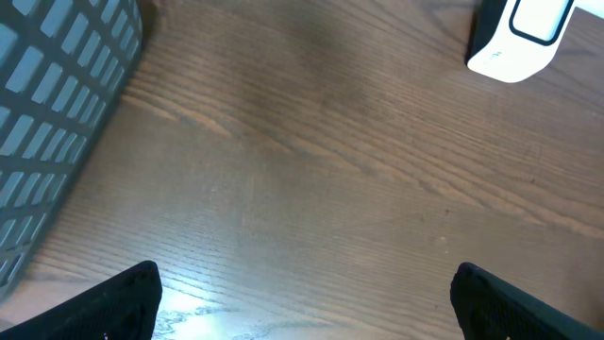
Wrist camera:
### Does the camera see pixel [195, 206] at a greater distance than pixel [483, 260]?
No

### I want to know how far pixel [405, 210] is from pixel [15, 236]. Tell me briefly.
They're about 38.8 centimetres apart.

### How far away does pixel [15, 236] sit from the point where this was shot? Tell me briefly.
About 23.8 centimetres from the camera.

